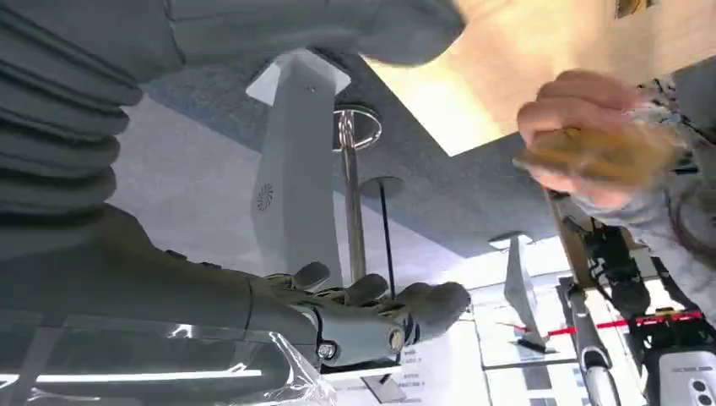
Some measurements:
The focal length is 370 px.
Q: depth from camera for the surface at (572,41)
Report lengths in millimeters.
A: 366 millimeters
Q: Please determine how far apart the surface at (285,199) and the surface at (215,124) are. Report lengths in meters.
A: 0.711 meters
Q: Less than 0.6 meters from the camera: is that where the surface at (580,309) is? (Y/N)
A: N
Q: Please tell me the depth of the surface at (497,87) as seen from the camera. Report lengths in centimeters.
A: 41.9 centimeters
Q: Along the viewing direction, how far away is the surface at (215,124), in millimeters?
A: 1543 millimeters
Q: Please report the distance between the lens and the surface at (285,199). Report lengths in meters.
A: 1.050 meters
